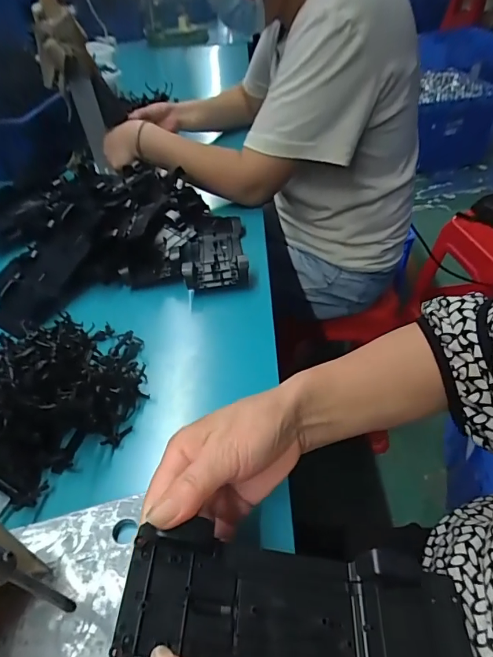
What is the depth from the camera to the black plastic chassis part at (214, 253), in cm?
55.3
